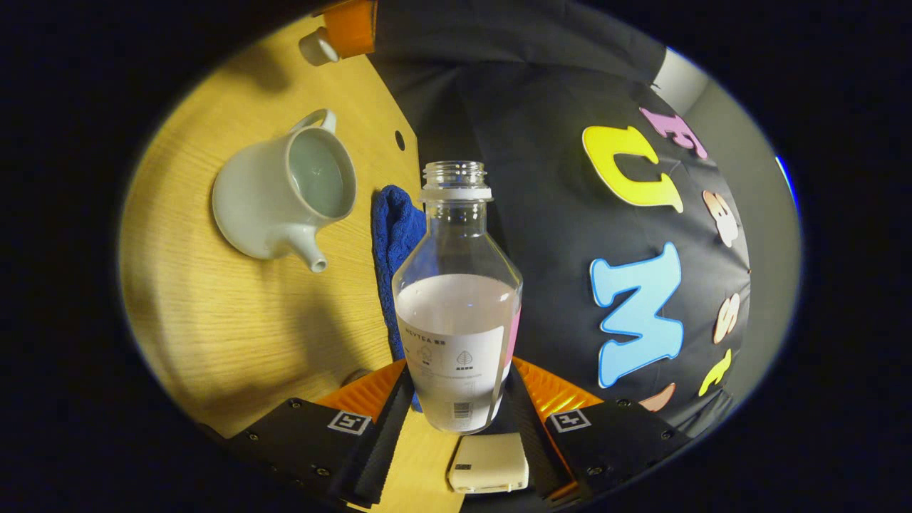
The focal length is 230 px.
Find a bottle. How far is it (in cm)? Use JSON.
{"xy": [457, 280], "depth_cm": 8.1}
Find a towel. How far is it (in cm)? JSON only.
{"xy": [397, 219], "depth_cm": 33.8}
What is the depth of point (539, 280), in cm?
49.2
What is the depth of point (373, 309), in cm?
26.7
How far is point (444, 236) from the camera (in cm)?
8.9
